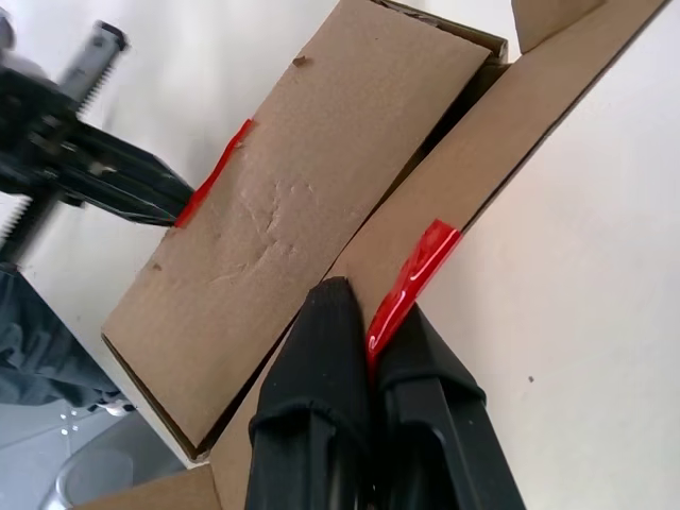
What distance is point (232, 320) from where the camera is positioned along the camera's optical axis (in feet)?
0.384

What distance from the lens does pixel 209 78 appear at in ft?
0.881

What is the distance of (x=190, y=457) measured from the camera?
0.109 m

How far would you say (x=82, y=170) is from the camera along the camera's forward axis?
0.173 meters

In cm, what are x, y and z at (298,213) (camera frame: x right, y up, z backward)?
(-0.9, 1.1, -11.8)

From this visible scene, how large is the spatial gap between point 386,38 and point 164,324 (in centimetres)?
10.7

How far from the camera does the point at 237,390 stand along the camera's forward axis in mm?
111

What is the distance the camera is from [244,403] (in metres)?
0.110

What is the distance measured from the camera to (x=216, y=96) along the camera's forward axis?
26.4 centimetres

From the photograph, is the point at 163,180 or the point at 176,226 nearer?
the point at 176,226

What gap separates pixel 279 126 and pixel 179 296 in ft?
0.194

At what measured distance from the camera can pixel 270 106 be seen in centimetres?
12.8

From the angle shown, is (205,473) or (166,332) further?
(166,332)

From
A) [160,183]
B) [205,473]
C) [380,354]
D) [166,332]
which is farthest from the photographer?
[160,183]

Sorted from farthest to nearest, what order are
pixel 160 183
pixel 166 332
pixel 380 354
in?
pixel 160 183 → pixel 166 332 → pixel 380 354

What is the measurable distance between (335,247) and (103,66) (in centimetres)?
16.7

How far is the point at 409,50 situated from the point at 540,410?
0.155 m

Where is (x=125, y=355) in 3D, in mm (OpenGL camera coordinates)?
(-62, -31, -126)

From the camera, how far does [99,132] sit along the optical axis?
0.584 feet

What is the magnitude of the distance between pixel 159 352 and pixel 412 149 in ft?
0.301

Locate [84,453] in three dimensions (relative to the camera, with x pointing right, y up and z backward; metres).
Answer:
(-0.227, -0.185, -0.382)

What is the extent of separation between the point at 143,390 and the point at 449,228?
0.103 metres

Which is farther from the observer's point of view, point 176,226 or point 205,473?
point 176,226
